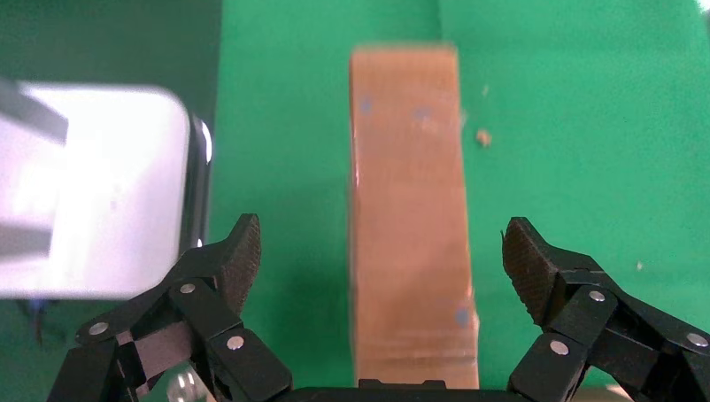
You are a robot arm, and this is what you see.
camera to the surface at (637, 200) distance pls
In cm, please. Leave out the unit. 35.4
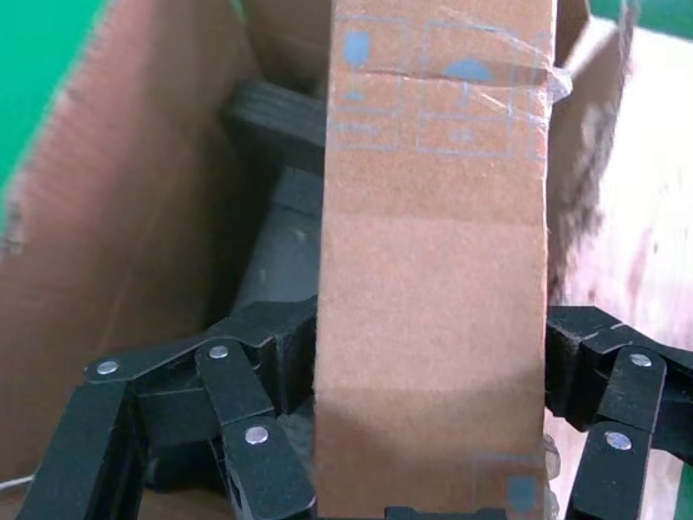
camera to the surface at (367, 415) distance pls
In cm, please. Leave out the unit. 11.6
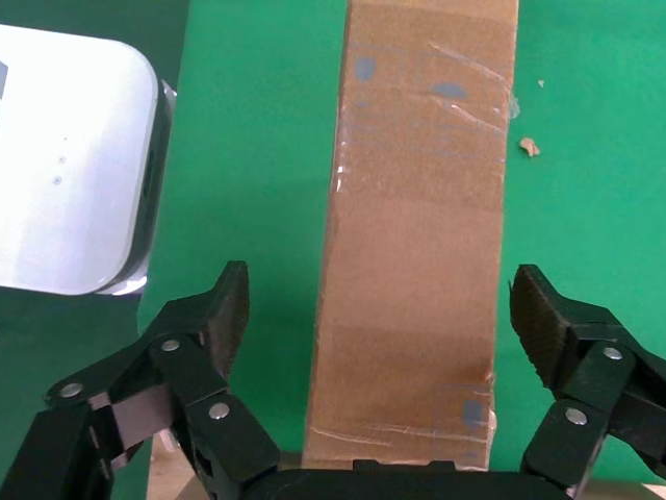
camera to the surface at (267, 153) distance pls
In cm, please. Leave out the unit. 36.7
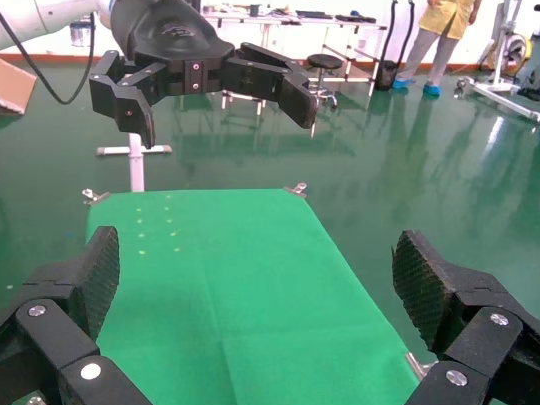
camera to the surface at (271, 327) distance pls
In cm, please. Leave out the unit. 81.5
